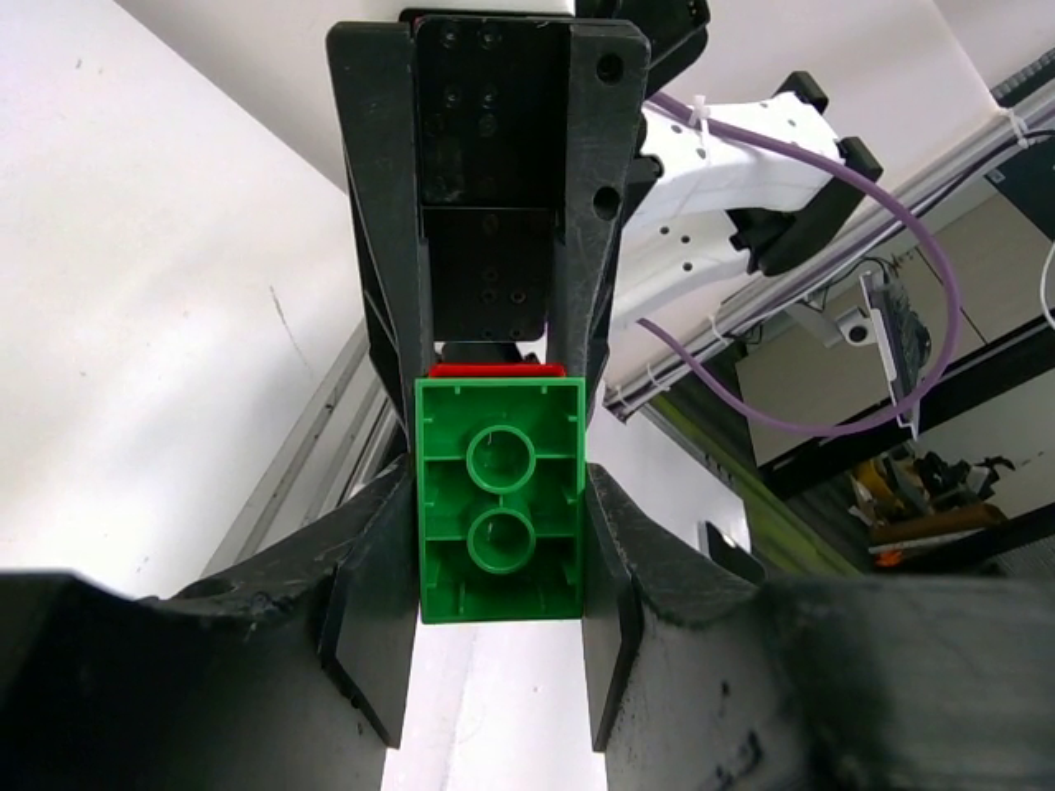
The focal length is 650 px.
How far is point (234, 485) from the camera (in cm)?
46.5
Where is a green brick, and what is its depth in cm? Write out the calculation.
Position in the image: (500, 440)
Endpoints: (500, 380), (503, 619)
Span in pixels = √((503 − 500)² + (619 − 380)²) = 239 px
Physical span ≈ 4.7 cm
Depth = focal length × physical span / span in pixels = 650 × 4.7 / 239 = 12.8 cm
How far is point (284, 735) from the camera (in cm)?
6.6
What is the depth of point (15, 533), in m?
0.36
